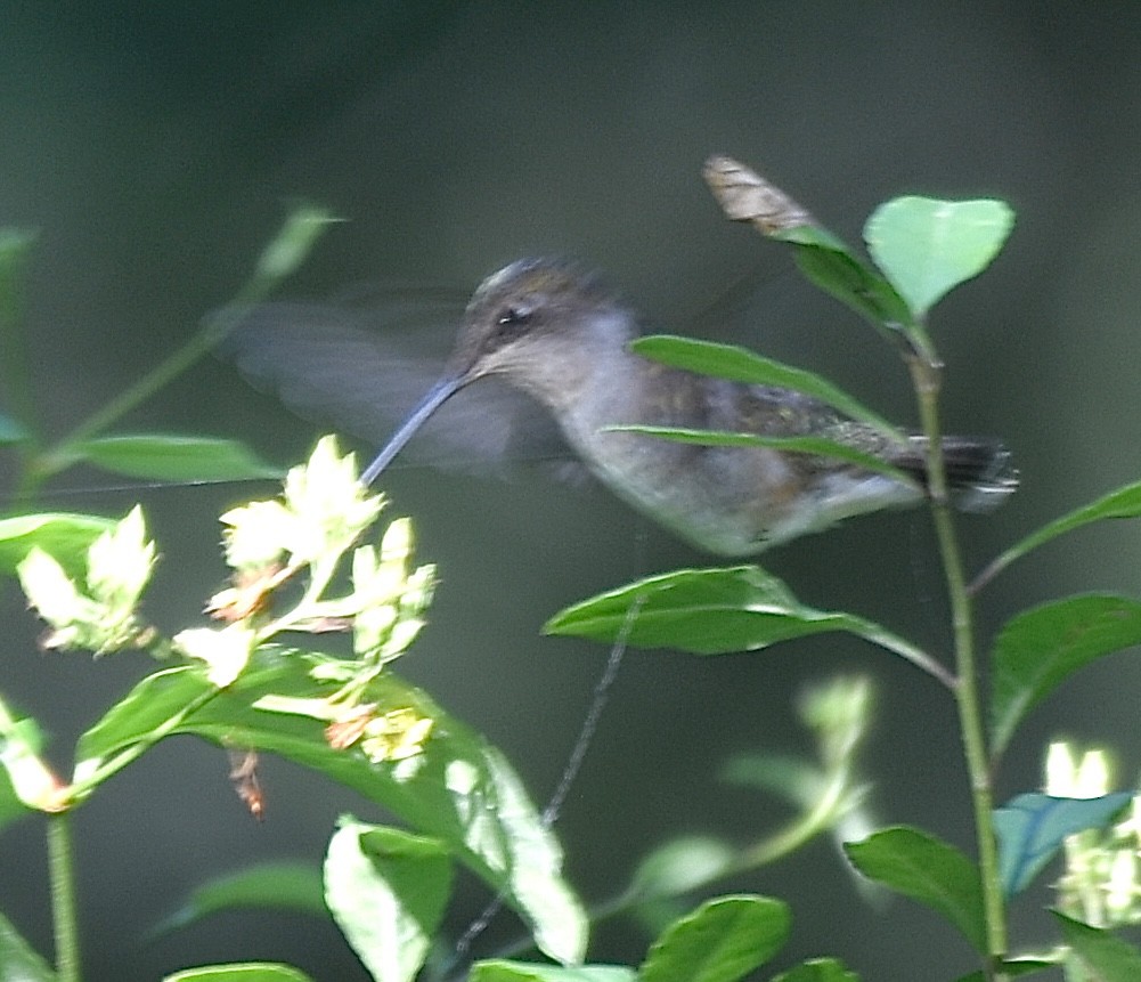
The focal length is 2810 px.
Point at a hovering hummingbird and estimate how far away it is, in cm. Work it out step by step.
Position in the image: (633, 389)
Endpoints: (238, 332), (997, 504)
Apparent span = sqrt((997 - 238)^2 + (504 - 332)^2) = 778 px
True span: about 9.7 cm
Distance from the camera = focal length * true span / apparent span = 2810 * 9.7 / 778 = 35.0 cm
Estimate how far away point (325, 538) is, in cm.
24.4
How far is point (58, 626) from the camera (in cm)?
24.1
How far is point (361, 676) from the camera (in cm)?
24.3
